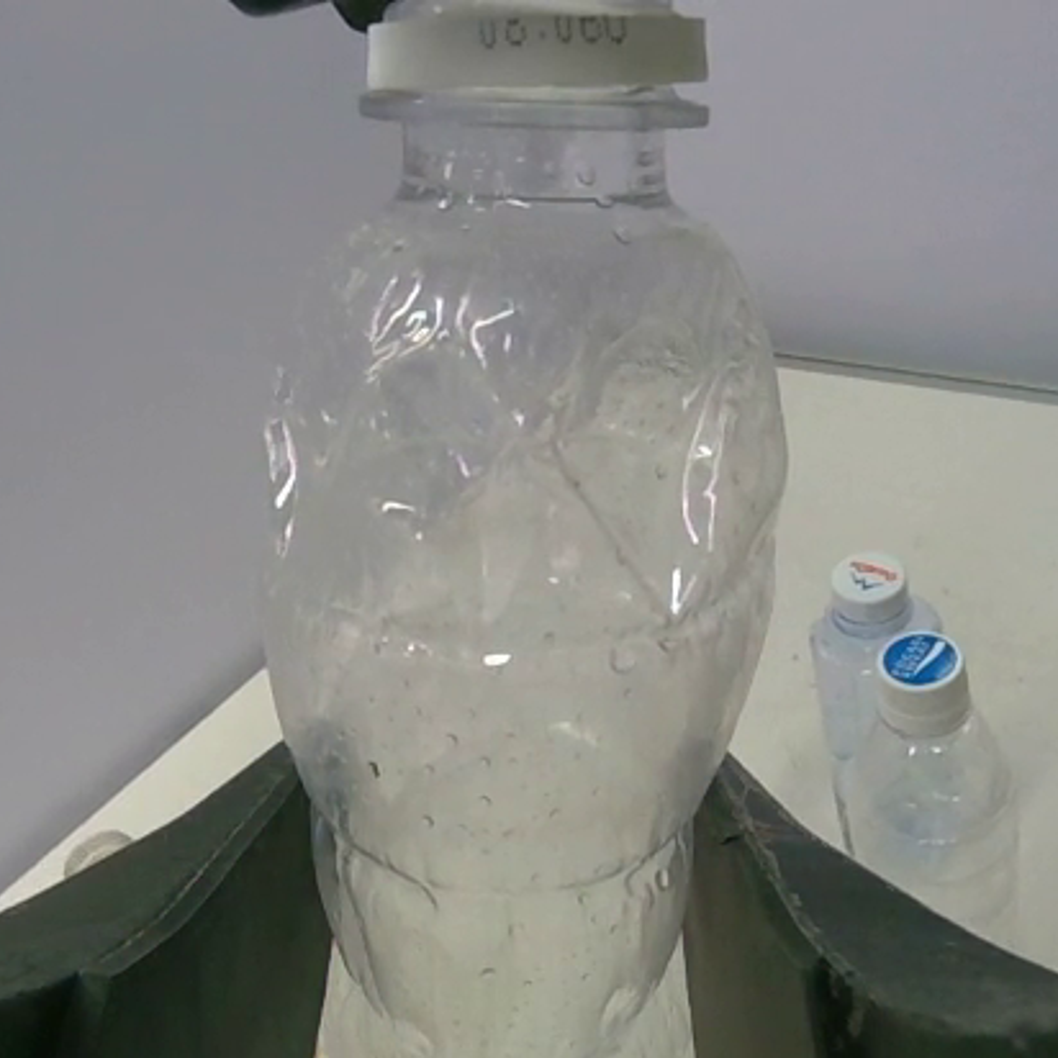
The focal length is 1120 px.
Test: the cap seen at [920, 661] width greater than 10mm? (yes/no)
yes

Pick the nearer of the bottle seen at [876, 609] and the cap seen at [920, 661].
That would be the cap.

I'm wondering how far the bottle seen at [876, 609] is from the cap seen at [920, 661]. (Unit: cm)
It comes to 7.9cm.

